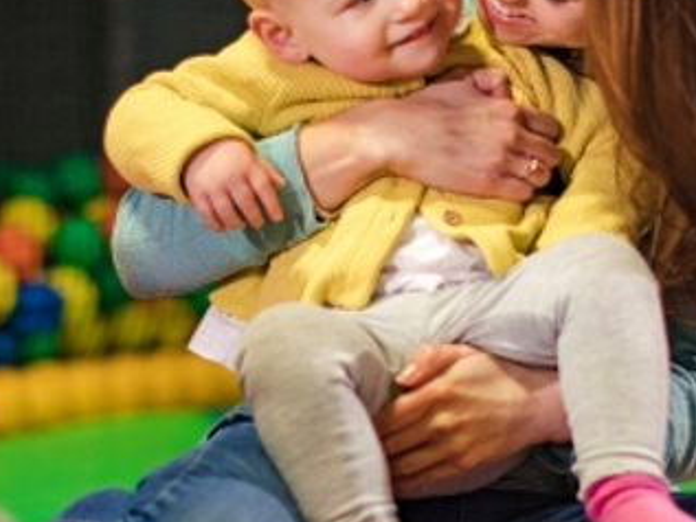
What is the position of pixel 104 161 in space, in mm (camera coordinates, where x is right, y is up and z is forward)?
(-335, 138, 3214)

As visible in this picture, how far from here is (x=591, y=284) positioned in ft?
4.65

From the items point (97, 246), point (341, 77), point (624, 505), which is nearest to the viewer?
point (624, 505)

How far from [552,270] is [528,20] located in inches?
6.6

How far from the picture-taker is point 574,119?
1567 millimetres

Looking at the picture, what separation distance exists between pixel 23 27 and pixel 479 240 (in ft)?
6.37

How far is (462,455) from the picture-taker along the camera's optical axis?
1.46m

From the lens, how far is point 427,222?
1.54 meters

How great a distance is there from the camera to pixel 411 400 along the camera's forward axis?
1457 mm

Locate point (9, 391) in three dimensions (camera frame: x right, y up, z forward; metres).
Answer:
(-0.42, -0.16, 2.93)

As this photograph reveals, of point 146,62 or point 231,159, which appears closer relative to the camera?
point 231,159

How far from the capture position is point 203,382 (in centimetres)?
320

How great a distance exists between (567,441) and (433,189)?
0.19m

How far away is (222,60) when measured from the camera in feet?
5.34

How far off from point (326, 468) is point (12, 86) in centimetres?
207

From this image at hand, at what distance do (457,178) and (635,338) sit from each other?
179mm

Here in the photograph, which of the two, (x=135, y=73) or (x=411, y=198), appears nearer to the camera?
(x=411, y=198)

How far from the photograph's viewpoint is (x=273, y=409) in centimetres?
143

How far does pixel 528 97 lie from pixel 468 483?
0.89 ft

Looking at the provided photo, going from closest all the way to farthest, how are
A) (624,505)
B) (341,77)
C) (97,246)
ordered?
(624,505)
(341,77)
(97,246)

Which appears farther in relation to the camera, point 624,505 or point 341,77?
point 341,77

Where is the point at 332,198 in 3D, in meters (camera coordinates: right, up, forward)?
(-0.01, 0.04, 1.53)

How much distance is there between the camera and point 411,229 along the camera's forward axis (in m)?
1.54
